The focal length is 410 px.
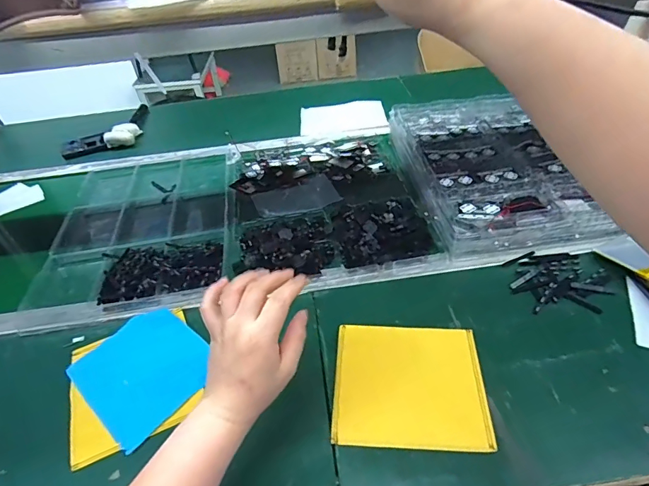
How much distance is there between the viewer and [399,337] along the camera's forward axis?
53.0 centimetres

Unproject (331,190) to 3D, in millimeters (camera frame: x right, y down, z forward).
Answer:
(14, -98, 765)

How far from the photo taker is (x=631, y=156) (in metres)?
0.249

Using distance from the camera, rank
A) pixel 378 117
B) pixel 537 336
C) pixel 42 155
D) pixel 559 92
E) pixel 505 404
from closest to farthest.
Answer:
pixel 559 92 → pixel 505 404 → pixel 537 336 → pixel 378 117 → pixel 42 155

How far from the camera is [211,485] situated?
34.2cm

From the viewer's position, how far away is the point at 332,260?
25.55 inches

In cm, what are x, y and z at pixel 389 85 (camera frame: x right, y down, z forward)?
(18.0, -43.9, 113.7)

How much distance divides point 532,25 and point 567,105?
0.185 ft

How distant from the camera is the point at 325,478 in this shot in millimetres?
419

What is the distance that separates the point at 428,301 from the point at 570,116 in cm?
36.2

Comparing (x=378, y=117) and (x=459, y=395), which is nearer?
(x=459, y=395)

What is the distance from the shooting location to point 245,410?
36.0cm

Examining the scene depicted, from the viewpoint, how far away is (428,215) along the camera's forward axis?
68.3cm

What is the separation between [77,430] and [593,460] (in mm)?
565

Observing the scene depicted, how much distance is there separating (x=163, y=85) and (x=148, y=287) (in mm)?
2195

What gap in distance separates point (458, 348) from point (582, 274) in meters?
0.227

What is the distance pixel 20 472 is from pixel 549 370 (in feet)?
2.009

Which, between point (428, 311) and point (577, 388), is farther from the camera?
point (428, 311)

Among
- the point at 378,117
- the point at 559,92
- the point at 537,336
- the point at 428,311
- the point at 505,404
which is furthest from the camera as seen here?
the point at 378,117

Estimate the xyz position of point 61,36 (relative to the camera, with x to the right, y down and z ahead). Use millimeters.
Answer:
(-252, -198, 392)

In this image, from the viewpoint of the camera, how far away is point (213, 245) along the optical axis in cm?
68.5

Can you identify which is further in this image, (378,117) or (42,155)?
(42,155)

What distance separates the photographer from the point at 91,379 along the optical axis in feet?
1.706
